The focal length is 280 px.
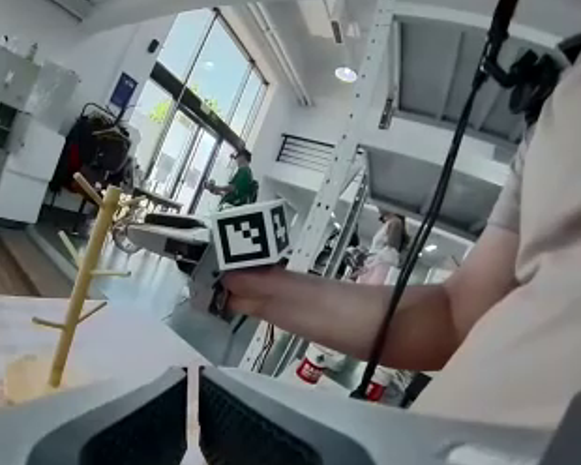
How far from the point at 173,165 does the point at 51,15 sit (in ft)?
10.571

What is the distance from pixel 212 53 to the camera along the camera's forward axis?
15.454 ft

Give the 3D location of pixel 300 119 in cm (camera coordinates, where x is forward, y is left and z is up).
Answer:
(676.6, -33.3, 273.2)

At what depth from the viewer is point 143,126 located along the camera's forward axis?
3.903m

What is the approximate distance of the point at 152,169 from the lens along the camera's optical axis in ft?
14.389

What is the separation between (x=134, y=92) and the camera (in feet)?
10.891

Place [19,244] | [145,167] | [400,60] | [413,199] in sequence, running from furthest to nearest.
1. [145,167]
2. [19,244]
3. [413,199]
4. [400,60]

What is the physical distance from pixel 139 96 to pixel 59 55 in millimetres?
1330

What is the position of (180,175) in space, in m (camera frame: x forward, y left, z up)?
(5.046, 2.045, 1.114)

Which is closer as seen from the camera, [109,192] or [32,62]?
[109,192]

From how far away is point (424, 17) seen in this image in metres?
0.711

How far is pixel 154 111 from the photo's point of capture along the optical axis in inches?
157.99

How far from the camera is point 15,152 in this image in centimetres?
175.9

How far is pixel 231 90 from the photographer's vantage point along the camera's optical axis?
560.2cm

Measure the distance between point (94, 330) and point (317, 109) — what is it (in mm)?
7007

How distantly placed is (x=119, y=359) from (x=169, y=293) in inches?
82.48

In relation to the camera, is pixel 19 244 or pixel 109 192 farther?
pixel 19 244

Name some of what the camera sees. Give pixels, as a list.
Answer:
- mug tree (77,291)
